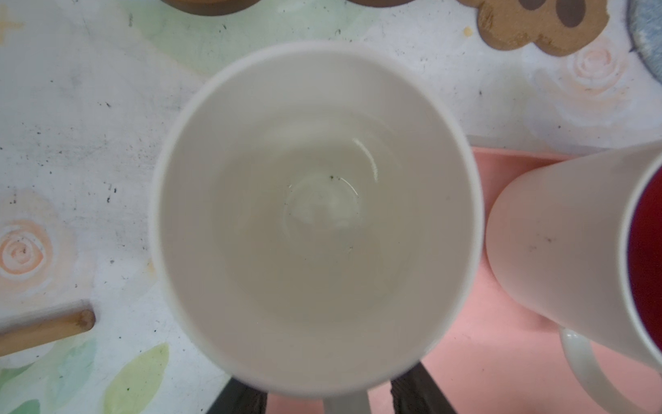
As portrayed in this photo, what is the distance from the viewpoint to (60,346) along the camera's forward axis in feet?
0.543

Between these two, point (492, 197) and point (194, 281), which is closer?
point (194, 281)

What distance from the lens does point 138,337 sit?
16.7 centimetres

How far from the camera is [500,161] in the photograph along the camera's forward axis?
16.7 cm

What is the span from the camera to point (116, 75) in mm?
171

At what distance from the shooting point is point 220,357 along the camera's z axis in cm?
6.3

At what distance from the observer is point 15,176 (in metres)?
0.168

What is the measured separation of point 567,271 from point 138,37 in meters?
0.257

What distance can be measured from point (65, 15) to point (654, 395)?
43.2cm

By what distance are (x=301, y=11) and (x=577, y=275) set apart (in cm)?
19.5

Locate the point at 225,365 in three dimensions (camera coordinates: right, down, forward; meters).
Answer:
(-0.024, 0.034, 0.063)

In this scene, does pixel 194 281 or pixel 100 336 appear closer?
pixel 194 281

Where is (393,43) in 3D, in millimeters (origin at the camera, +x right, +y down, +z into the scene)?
(40, -99, 176)

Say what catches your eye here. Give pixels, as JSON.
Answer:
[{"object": "plain white mug", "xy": [314, 217]}]

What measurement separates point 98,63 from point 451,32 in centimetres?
22.7

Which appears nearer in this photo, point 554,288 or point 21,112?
point 554,288

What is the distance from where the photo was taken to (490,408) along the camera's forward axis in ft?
0.551

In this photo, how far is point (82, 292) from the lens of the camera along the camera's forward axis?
6.56 inches
